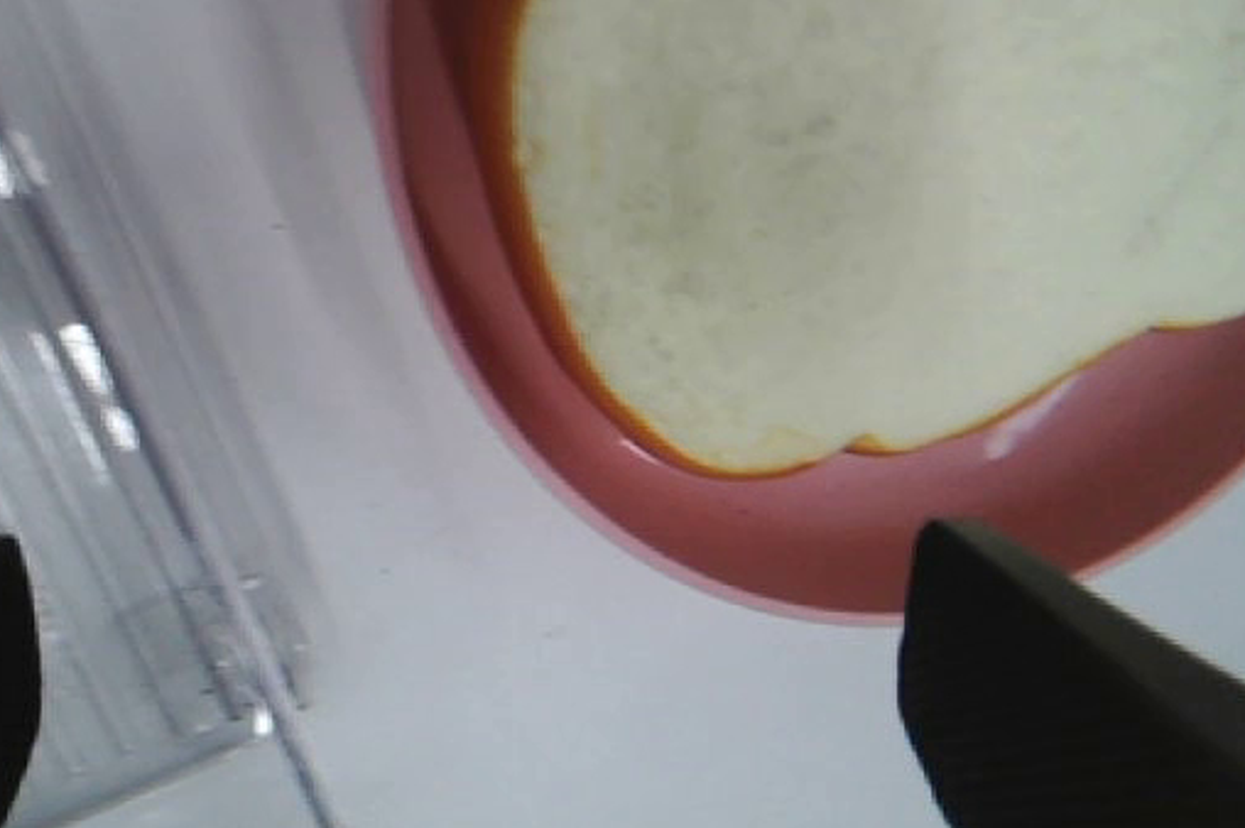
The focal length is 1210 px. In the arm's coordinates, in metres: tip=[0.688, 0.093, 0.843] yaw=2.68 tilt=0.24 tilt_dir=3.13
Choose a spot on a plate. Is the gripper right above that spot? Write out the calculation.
Plate: pixel (1135, 442)
Spot straight below the gripper: (329, 314)
Offset right in the image: about 0.163 m
Offset up in the image: about -0.029 m
Image right, in the arm's axes = (cos(yaw), sin(yaw)) = (cos(2.68), sin(2.68)) = (-0.895, 0.445)
Image up, in the arm's axes = (-sin(yaw), cos(yaw)) = (-0.445, -0.895)
Move = offset right * image right + offset up * image up = 0.163 * (-0.895, 0.445) + (-0.029) * (-0.445, -0.895) = (-0.133, 0.098) m
Goal = tip + move = (0.688, 0.093) + (-0.133, 0.098) = (0.555, 0.191) m
Length of the move = sqrt((-0.133)^2 + 0.098^2) = 0.165 m
Lined up (within 0.02 m)? 0.165 >= 0.02, so no
